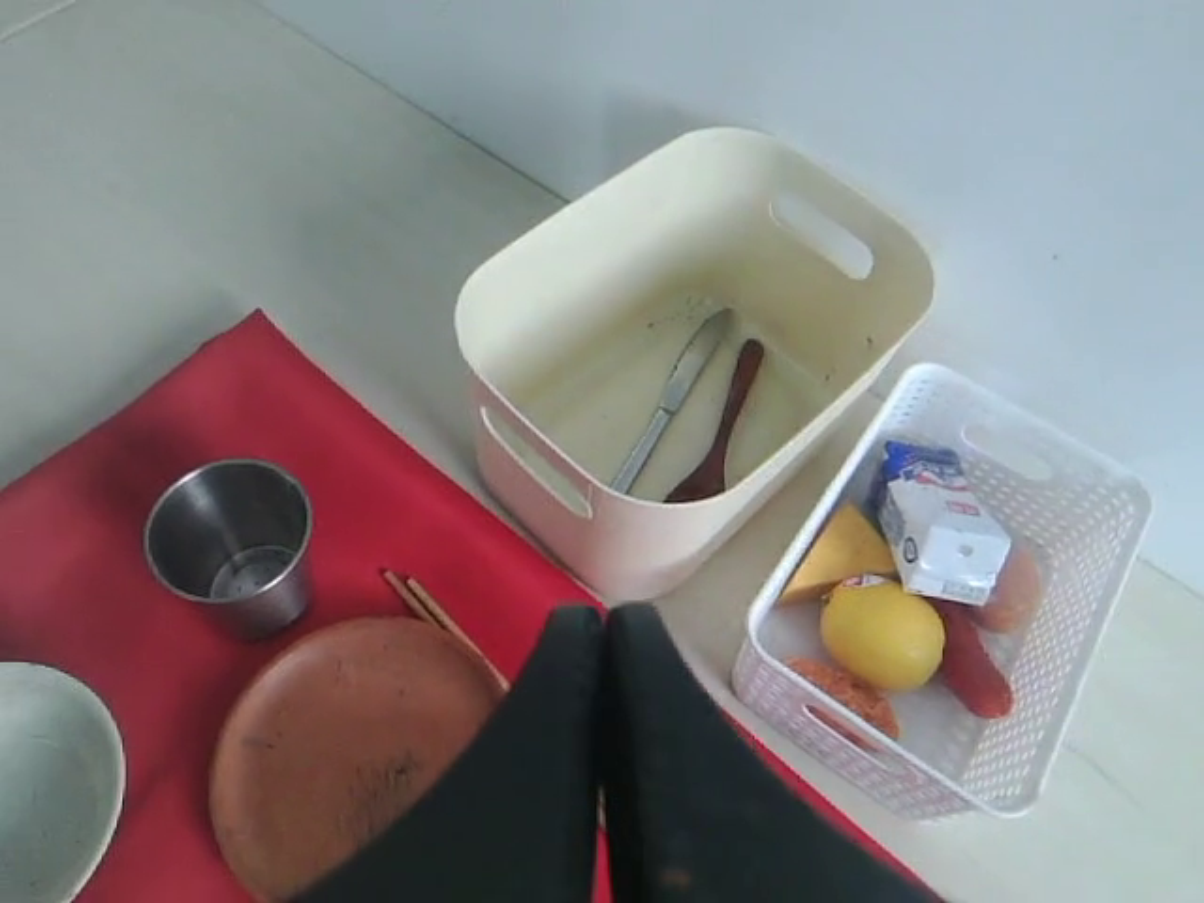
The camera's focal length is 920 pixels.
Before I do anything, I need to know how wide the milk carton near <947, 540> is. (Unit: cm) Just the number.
7.4
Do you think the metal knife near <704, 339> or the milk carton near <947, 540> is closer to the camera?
milk carton
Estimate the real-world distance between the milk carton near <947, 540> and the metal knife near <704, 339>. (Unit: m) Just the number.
0.228
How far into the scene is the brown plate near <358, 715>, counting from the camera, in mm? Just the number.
485
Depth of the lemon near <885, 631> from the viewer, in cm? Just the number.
49.0
